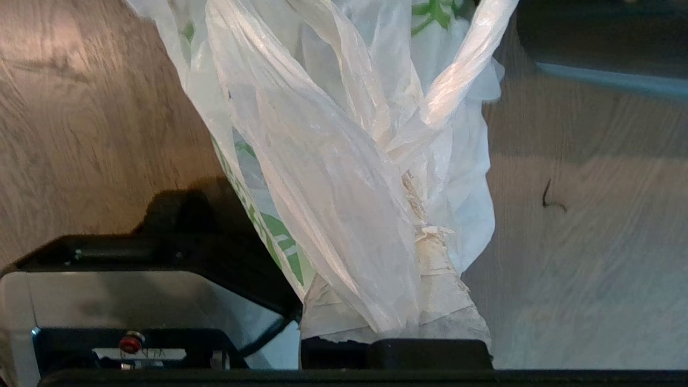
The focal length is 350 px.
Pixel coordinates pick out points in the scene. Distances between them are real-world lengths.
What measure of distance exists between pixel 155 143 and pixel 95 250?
23.6 centimetres

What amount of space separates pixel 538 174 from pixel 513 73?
18.1 cm

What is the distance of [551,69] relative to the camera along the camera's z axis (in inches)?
18.87

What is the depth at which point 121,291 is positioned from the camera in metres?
0.417

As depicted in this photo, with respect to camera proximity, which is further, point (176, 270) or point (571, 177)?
point (571, 177)

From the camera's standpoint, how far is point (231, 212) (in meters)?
0.651

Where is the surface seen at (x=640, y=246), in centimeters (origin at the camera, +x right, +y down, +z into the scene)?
(55.4, 9.6, 63.4)

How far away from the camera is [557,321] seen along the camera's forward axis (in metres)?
0.711

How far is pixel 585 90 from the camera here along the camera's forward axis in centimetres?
54.3

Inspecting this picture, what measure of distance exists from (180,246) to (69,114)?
1.225ft

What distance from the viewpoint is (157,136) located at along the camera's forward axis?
60.1cm

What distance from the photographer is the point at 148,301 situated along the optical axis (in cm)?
42.0

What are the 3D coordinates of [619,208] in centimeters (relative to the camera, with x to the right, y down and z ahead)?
(49.6, 2.4, 61.2)

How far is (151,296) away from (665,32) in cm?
57.7

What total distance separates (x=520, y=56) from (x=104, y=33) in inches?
25.59

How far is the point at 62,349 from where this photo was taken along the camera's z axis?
0.458m

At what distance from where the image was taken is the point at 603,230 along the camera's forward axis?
0.627 m

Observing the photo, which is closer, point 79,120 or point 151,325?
point 151,325

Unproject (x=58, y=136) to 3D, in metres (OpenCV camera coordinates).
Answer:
(-0.503, -0.105, 0.608)

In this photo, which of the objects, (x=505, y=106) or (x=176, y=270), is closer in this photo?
(x=176, y=270)

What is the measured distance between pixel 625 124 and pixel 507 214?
0.234 m

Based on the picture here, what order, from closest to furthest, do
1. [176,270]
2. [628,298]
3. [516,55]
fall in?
[176,270] → [516,55] → [628,298]

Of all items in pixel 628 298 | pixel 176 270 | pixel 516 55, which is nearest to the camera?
pixel 176 270
